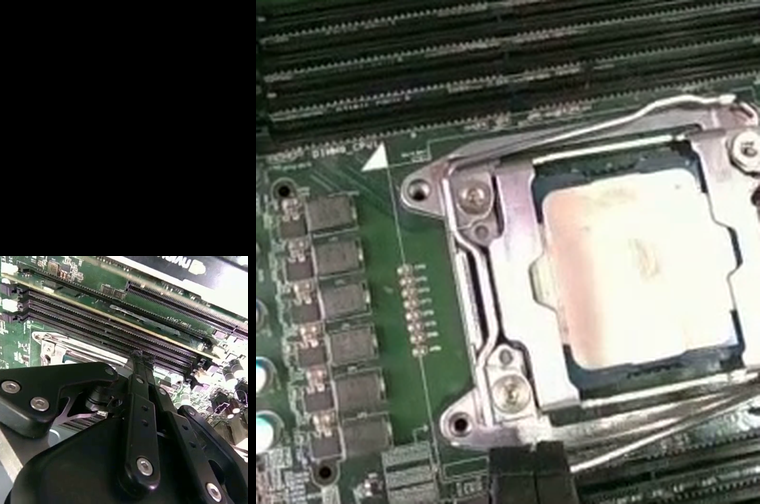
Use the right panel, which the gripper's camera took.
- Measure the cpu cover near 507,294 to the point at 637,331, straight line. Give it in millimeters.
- 31 mm
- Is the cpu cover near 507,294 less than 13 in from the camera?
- Yes
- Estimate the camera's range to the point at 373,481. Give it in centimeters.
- 17.5 cm
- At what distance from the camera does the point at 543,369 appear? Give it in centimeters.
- 17.6 cm
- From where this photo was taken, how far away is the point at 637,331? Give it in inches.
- 7.0 in
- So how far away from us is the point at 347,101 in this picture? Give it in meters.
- 0.186 m
